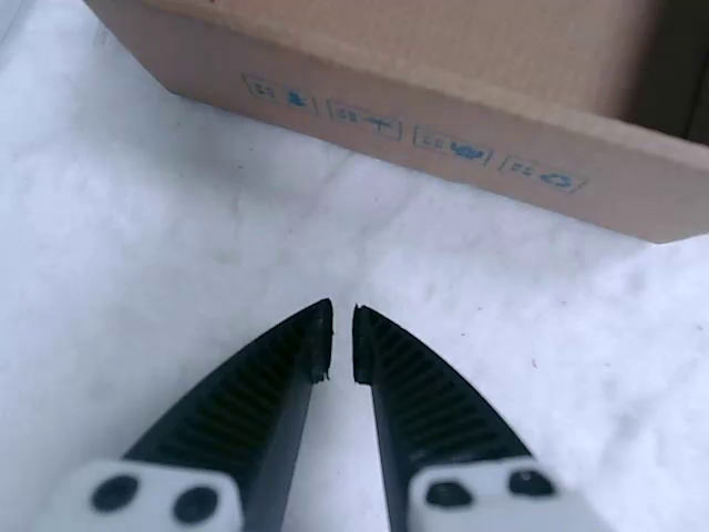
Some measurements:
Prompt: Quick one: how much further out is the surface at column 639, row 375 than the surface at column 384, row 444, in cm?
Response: ~4.4 cm

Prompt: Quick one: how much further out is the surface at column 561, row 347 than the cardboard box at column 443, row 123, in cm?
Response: ~3.5 cm

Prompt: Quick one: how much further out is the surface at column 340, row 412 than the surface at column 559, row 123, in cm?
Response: ~5.1 cm

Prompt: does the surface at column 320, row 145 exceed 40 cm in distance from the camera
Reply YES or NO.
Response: NO

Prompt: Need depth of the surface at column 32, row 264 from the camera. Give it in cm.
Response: ~15.7 cm

